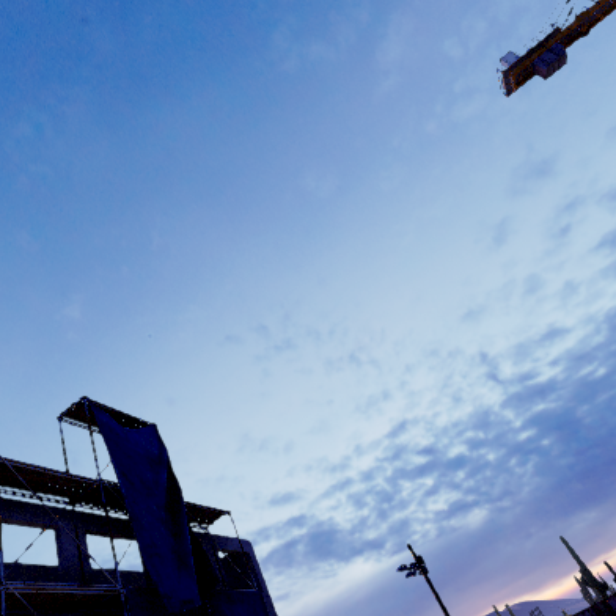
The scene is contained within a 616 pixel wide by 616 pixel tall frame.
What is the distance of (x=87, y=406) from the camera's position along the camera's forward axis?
790 inches

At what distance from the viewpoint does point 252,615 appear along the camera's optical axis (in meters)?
18.9

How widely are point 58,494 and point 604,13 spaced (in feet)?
225

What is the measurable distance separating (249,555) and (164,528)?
30.5 feet

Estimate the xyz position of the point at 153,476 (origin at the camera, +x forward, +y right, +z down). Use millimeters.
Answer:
(19307, -6368, 7004)

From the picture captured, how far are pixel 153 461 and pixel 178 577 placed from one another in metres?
5.27

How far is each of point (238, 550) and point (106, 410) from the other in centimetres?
1035

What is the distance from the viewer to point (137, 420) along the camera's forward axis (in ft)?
71.4

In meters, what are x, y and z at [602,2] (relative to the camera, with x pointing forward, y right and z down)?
(57.94, 29.47, -30.07)

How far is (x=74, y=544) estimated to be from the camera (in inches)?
637

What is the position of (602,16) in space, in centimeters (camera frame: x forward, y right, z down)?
(5915, 3020, -2934)

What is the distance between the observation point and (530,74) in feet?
198

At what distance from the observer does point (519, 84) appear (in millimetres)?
60354

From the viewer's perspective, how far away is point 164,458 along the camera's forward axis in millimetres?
20750

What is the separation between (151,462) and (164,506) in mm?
2154

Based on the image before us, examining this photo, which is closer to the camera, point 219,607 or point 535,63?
point 219,607

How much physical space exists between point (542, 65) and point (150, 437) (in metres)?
57.0

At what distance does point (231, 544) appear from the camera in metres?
24.4

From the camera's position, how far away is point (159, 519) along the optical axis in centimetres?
1783
